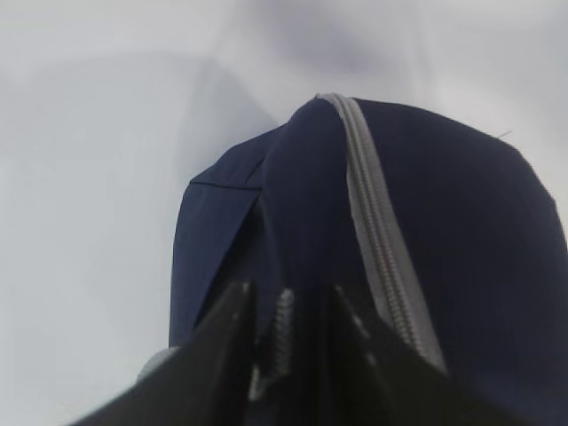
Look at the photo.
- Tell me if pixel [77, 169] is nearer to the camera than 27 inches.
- yes
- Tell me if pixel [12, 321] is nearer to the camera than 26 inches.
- yes
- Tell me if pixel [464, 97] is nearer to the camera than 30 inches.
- yes
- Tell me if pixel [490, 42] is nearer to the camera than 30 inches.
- yes
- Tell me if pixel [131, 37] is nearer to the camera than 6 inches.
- no
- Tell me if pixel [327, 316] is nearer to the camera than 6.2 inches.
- yes
